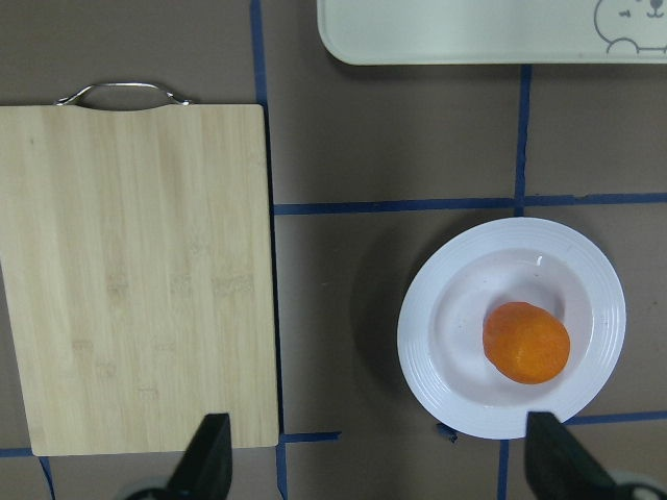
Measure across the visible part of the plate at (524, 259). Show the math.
Actual size ≈ 22.1 cm
Opposite edges: (403, 369), (620, 284)
Apparent size = √((620 − 403)² + (369 − 284)²) = 233 px
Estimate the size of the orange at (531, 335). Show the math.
Actual size ≈ 6.9 cm
Opposite edges: (498, 369), (551, 316)
Apparent size = √((551 − 498)² + (369 − 316)²) = 75 px
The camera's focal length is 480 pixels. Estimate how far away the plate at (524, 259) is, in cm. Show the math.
Distance from the camera = focal length × actual size ÷ apparent size = 480 × 22.1 ÷ 233 = 45.5 cm
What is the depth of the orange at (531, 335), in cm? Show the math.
Distance from the camera = focal length × actual size ÷ apparent size = 480 × 6.9 ÷ 75 = 44.2 cm
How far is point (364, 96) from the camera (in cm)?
43.8
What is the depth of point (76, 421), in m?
0.472
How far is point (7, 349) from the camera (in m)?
0.465
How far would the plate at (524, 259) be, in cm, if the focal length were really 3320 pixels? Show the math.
Distance from the camera = focal length × actual size ÷ apparent size = 3320 × 22.1 ÷ 233 = 314.9 cm
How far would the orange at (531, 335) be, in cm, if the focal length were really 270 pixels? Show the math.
Distance from the camera = focal length × actual size ÷ apparent size = 270 × 6.9 ÷ 75 = 24.8 cm
